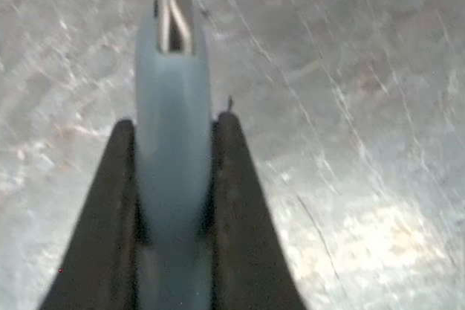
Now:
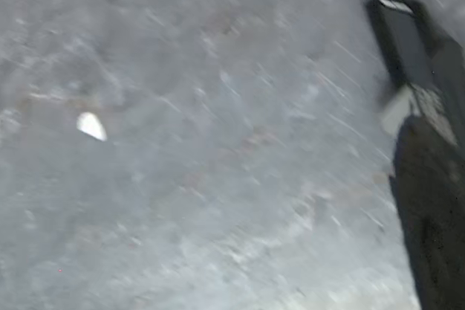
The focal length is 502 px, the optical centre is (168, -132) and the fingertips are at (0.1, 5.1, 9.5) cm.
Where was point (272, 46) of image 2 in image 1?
[437, 118]
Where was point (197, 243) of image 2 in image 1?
out of view
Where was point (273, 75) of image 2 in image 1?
[436, 159]
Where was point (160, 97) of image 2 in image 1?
[263, 160]
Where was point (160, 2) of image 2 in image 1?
[275, 32]
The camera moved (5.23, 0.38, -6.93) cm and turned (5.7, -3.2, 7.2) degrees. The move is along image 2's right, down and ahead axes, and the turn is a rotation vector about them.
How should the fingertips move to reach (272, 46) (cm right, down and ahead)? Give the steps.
Match in image 1: (437, 118)
Lens distortion: small
With the camera's turn undone = (437, 118) rotated by (-5.7, 3.2, -7.2) degrees = (526, 152)
Shift in x = 526 - 272 = 254 px
Pixels from centre = 526 - 168 = 358 px
Depth = (focal length × move right - pixels from centre × move ahead) / shift = (502 × 5.23 - 358 × (-6.93)) / 254 = (2625.46 - (-2480.94)) / 254 = 5106.4 / 254 = 20.1 cm
Right of the camera ≈ 4.2 cm
Down from the camera ≈ 6.7 cm
From the fingertips = (right, down, depth) - fingertips = (4.2, 6.7, 20.1) - (0.1, 5.1, 9.5) = (4.1, 1.6, 10.6) cm
Is that point where the fingertips would close? no
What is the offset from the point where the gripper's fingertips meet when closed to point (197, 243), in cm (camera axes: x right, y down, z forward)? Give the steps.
Match in image 1: out of view, so can't triangulate
Estimated depth ≈ 19.9 cm
Right of the camera ≈ 1.1 cm
Down from the camera ≈ 13.9 cm
From the fingertips = (right, down, depth) - fingertips = (1.1, 13.9, 19.9) - (0.1, 5.1, 9.5) = (1.0, 8.8, 10.4) cm
Is that point where the fingertips would close? no
